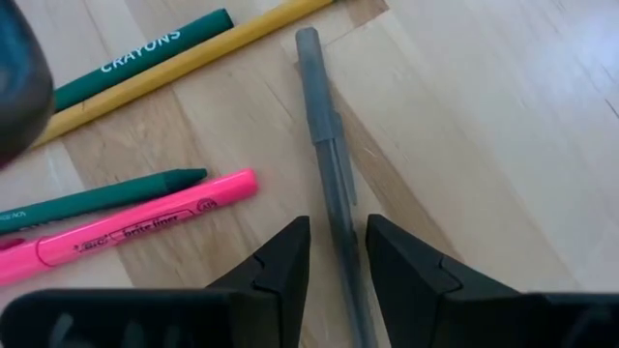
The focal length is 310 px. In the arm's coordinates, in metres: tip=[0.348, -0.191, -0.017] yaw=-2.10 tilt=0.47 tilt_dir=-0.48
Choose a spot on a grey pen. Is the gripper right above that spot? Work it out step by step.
Grey pen: at (324, 145)
Spot straight below the gripper: (340, 232)
Gap right in the image ≈ -0.005 m
Gap up in the image ≈ 0.027 m
Image right, in the arm's axes = (cos(yaw), sin(yaw)) = (cos(-2.10), sin(-2.10)) = (-0.505, -0.863)
Image up, in the arm's axes = (-sin(yaw), cos(yaw)) = (0.863, -0.505)
Move = gap right × image right + gap up × image up = -0.005 × (-0.505, -0.863) + 0.027 × (0.863, -0.505) = (0.026, -0.009) m
Target = tip + move = (0.348, -0.191) + (0.026, -0.009) = (0.374, -0.200) m
Length of the move = √(0.026² + (-0.009)²) = 0.028 m
Lined up (within 0.02 m)? 0.028 ≥ 0.02, so no
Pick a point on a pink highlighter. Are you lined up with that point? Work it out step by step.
Pink highlighter: at (146, 227)
Spot straight below the gripper: (340, 232)
Gap right in the image ≈ -0.060 m
Gap up in the image ≈ 0.002 m
Image right, in the arm's axes = (cos(yaw), sin(yaw)) = (cos(-2.10), sin(-2.10)) = (-0.505, -0.863)
Image up, in the arm's axes = (-sin(yaw), cos(yaw)) = (0.863, -0.505)
Move = gap right × image right + gap up × image up = -0.060 × (-0.505, -0.863) + 0.002 × (0.863, -0.505) = (0.032, 0.051) m
Target = tip + move = (0.348, -0.191) + (0.032, 0.051) = (0.380, -0.140) m
Length of the move = √(0.032² + 0.051²) = 0.060 m
Lined up (within 0.02 m)? 0.060 ≥ 0.02, so no
